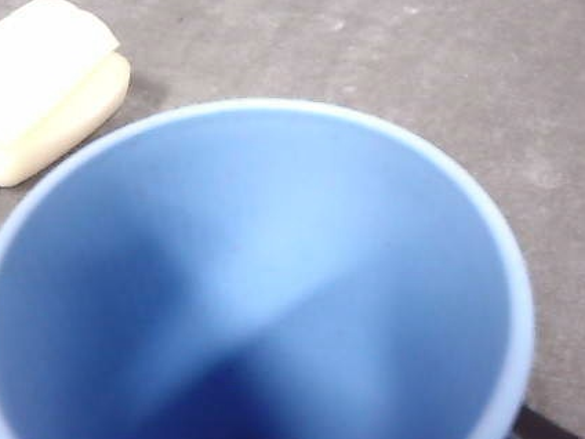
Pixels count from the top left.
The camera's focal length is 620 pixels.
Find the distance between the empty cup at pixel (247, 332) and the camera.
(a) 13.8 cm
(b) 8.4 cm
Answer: a
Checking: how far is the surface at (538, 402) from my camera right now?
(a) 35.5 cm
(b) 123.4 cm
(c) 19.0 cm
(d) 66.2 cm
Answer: c
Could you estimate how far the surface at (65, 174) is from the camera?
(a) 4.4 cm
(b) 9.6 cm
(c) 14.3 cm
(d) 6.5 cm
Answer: b
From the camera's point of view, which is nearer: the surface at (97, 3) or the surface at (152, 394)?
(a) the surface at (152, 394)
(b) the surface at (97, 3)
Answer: a
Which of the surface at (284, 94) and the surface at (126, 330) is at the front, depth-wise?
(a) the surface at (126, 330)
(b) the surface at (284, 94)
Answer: a
